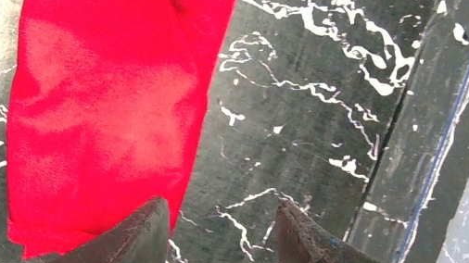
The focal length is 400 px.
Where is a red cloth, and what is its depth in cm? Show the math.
Pixel: (128, 2)
Opposite edges: (17, 69), (206, 108)
Size in pixels = √((206 - 17)² + (108 - 69)²) = 193 px
Real size ≈ 8.9 cm
Depth = focal length × real size / size in pixels = 400 × 8.9 / 193 = 18.4 cm
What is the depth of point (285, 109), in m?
0.257
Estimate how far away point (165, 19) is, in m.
0.192
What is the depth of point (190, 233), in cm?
23.8
